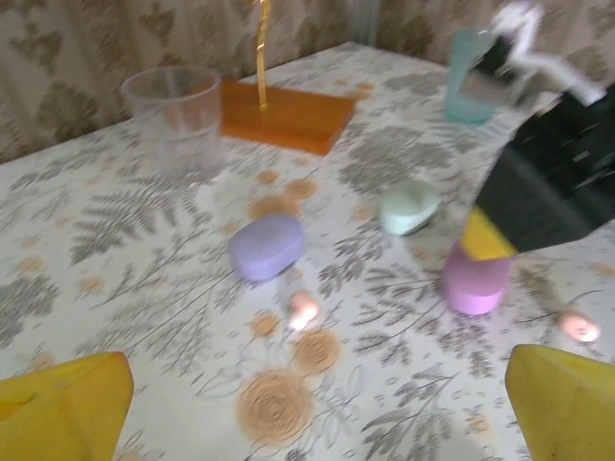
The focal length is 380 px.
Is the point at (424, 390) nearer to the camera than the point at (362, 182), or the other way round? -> The point at (424, 390).
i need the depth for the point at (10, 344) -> Around 23.4 centimetres.
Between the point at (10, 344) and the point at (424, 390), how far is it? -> Around 25.7 centimetres.
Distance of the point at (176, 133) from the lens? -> Around 32.6 centimetres.
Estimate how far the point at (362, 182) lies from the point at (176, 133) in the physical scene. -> Around 17.9 centimetres.
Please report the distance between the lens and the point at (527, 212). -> Around 18.9 centimetres.
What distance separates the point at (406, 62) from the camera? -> Around 65.5 centimetres.
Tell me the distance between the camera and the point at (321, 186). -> Around 36.7 centimetres.
